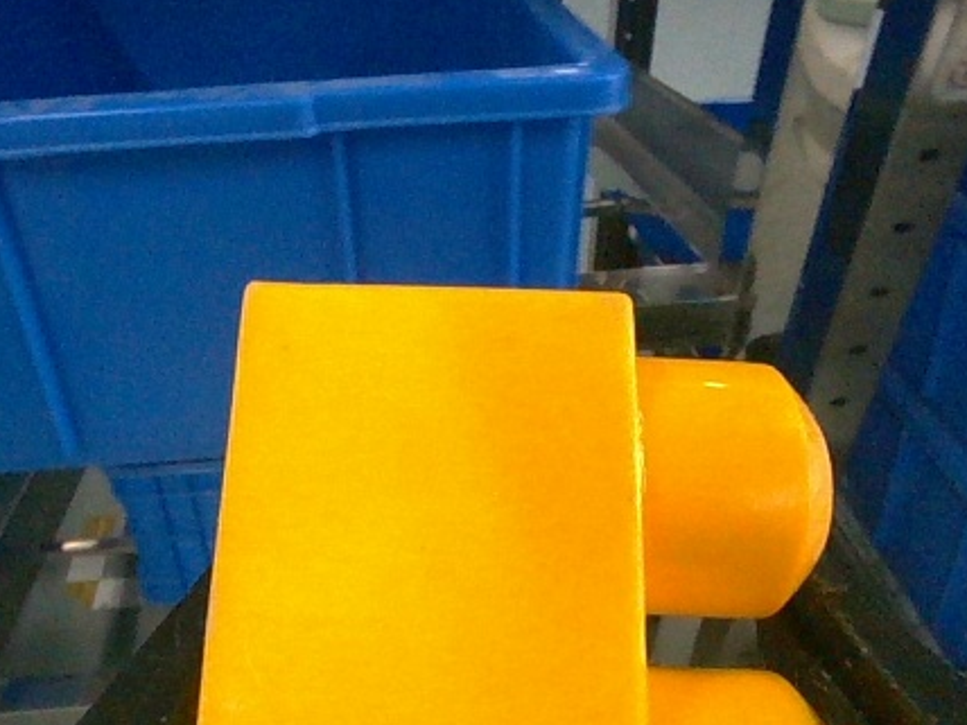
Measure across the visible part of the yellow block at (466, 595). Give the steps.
Actual size ≈ 5.3 cm
Opposite edges: (211, 595), (794, 595)
Size in pixels = 794 - 211 = 583 px
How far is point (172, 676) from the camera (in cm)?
7.2
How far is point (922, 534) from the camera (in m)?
0.722
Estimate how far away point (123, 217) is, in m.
0.333
